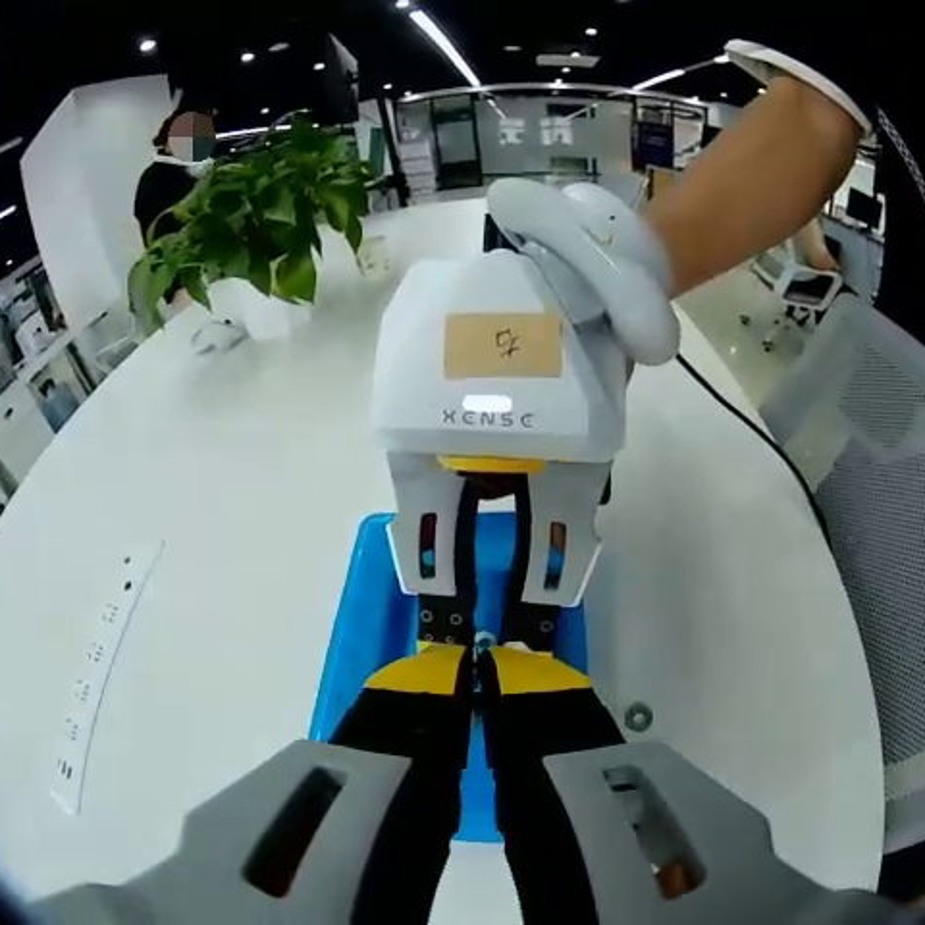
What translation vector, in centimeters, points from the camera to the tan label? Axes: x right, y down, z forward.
(0.3, -2.6, 8.6)
